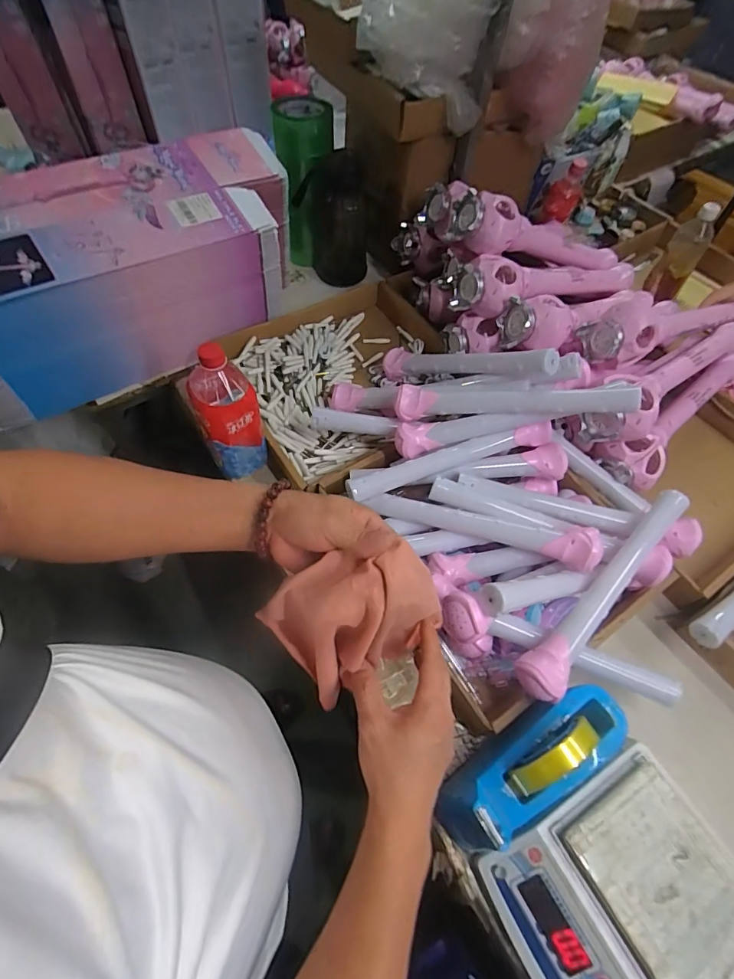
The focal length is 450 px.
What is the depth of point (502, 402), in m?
0.58
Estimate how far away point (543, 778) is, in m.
0.41
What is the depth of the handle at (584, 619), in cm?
51.3
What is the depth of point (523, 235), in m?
0.74
